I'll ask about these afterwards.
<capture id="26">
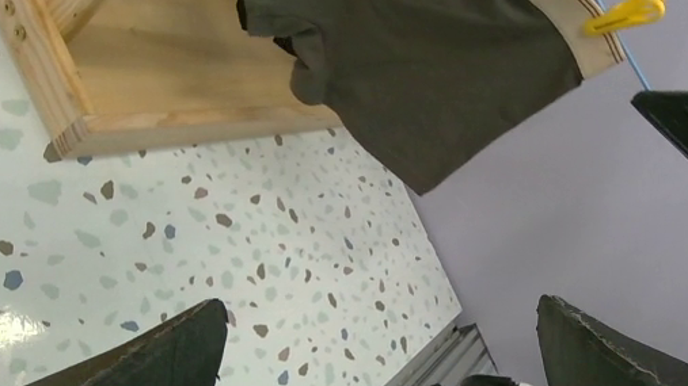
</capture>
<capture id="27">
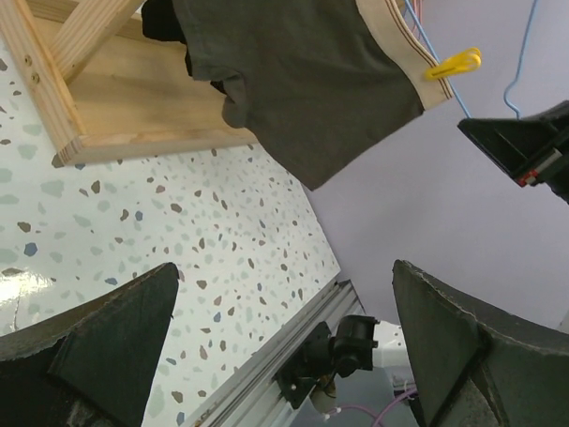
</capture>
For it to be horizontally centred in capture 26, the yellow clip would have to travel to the left.
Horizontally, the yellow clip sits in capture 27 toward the right.
